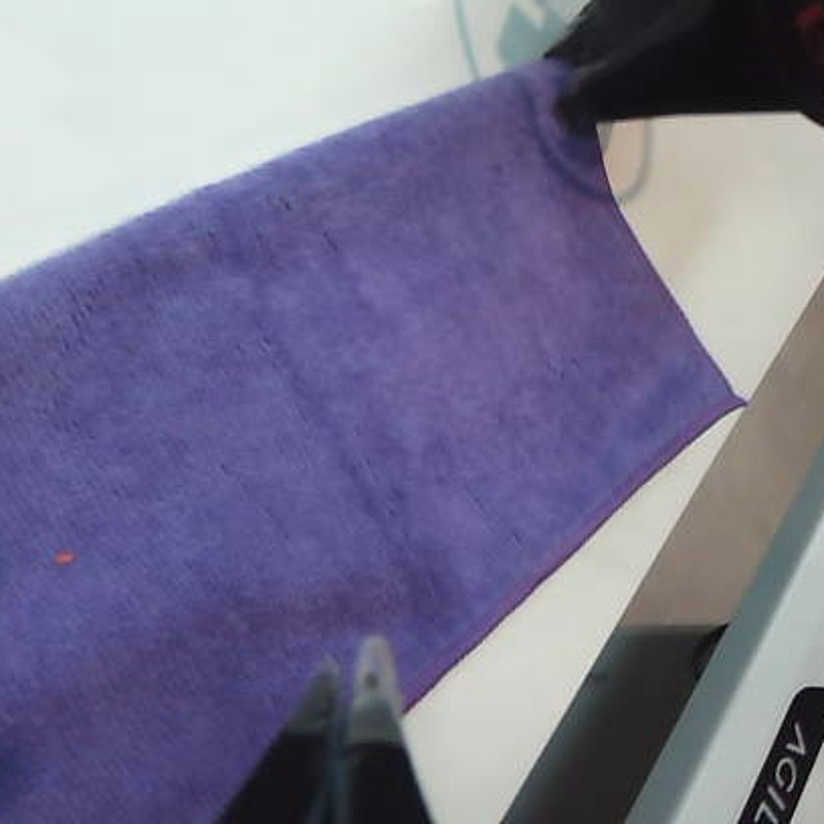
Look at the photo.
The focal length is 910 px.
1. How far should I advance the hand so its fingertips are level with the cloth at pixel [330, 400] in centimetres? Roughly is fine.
Around 15 cm to go.
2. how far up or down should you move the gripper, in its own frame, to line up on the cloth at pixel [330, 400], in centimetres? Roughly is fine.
Move 6 cm down.
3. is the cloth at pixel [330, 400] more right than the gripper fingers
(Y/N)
N
